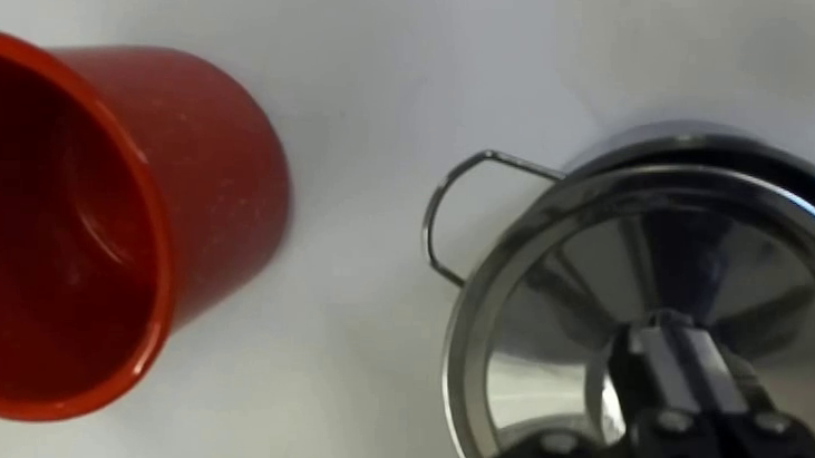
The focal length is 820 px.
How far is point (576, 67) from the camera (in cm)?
23.0
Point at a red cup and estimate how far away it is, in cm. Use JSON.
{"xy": [51, 181], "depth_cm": 25.9}
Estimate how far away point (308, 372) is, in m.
0.28
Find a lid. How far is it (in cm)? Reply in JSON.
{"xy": [685, 242], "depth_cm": 17.3}
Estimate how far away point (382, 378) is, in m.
0.27
